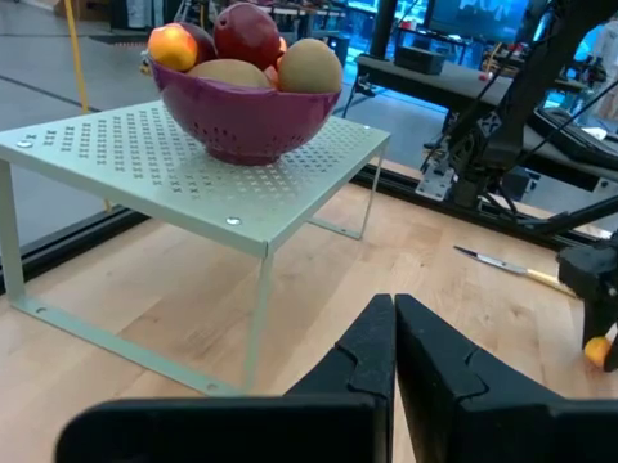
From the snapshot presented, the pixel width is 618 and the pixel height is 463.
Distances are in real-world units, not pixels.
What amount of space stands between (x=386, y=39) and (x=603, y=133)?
2.351 ft

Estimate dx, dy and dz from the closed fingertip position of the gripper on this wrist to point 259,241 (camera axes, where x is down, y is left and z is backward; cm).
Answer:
(-1.4, 5.0, -14.6)

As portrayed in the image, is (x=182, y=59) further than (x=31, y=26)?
No

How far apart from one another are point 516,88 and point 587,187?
0.530 metres

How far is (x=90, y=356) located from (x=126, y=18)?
18.379 ft

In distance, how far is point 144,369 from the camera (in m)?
0.345

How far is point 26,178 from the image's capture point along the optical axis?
230.5cm

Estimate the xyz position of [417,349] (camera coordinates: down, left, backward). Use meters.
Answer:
(0.022, -0.020, -0.076)

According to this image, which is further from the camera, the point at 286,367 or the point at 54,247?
the point at 54,247

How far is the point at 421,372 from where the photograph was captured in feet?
0.242

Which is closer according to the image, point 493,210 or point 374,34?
point 493,210

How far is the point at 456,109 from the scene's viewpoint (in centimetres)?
104.4

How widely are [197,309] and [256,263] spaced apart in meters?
0.100

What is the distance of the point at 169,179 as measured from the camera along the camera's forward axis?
30.5cm

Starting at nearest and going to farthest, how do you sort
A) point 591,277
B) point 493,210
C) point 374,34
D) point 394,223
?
point 591,277 < point 394,223 < point 493,210 < point 374,34

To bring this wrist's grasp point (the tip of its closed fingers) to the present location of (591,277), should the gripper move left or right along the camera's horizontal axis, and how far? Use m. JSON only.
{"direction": "right", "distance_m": 0.232}

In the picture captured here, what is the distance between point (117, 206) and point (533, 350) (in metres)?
0.506

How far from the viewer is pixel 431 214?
688mm

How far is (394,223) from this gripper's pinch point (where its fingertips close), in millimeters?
543

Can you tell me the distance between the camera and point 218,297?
432 millimetres

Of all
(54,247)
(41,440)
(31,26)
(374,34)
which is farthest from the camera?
(31,26)

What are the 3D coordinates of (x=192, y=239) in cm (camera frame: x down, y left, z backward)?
(1.0, 13.8, -51.6)

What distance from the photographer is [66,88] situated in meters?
3.382

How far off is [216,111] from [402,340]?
0.793ft

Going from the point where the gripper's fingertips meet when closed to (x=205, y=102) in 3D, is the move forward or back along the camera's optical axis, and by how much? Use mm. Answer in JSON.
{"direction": "forward", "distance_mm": 177}

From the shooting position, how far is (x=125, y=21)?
4.987 metres

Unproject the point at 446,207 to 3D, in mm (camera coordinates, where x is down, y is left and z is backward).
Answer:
(-41, -236, -698)
